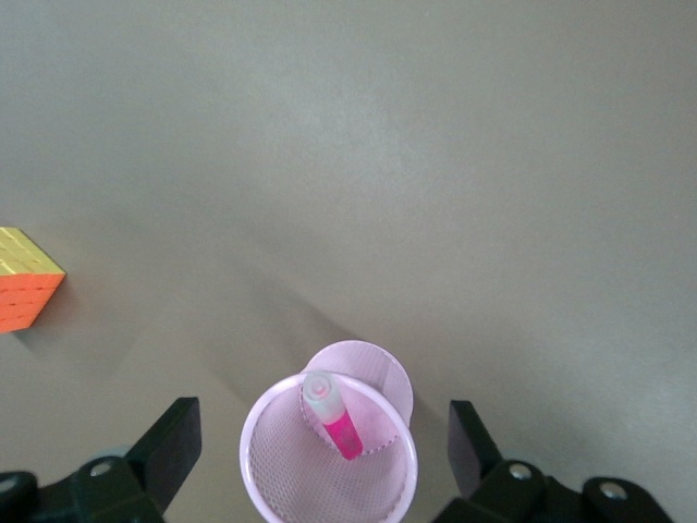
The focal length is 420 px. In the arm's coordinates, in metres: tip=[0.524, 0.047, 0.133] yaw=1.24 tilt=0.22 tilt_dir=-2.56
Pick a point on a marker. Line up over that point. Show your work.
Marker: pixel (320, 391)
Going straight down, the gripper lands at: (344, 399)
Gap right in the picture ≈ -0.009 m
Gap up in the picture ≈ 0.005 m
Picture right, in the arm's axes = (cos(yaw), sin(yaw)) = (cos(1.24), sin(1.24)) = (0.325, 0.946)
Picture up, in the arm's axes = (-sin(yaw), cos(yaw)) = (-0.946, 0.325)
Move = gap right × picture right + gap up × picture up = -0.009 × (0.325, 0.946) + 0.005 × (-0.946, 0.325) = (-0.008, -0.007) m
New position = tip + move = (0.524, 0.047) + (-0.008, -0.007) = (0.516, 0.040) m
Length of the move = √((-0.008)² + (-0.007)²) = 0.011 m
Lined up already (within 0.02 m)? 0.011 < 0.02, so yes
